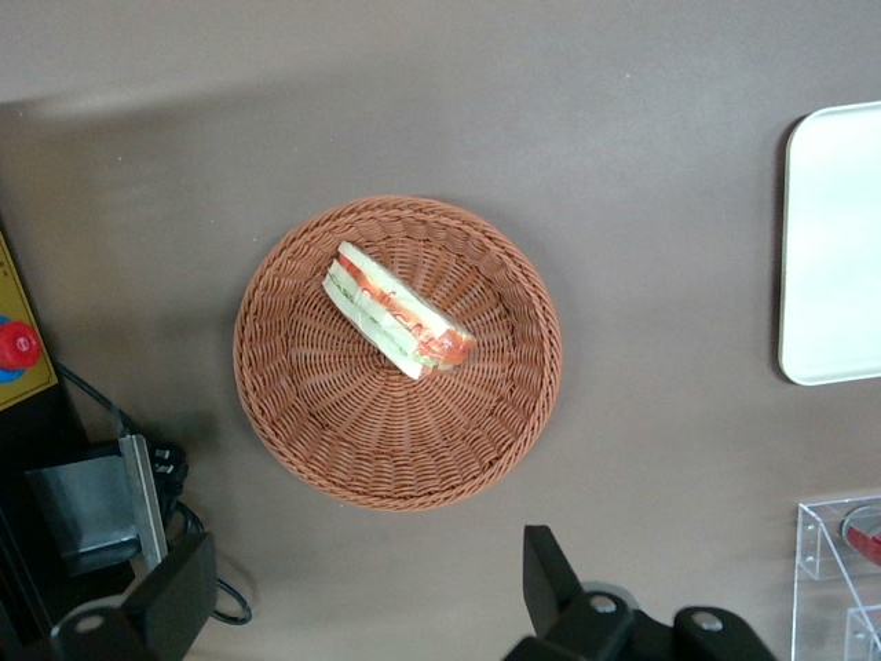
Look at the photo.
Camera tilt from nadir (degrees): 13
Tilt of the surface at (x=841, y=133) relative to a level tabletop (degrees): 0
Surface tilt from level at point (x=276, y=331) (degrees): 59
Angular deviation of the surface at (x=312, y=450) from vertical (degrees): 34
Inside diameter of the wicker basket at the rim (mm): 272
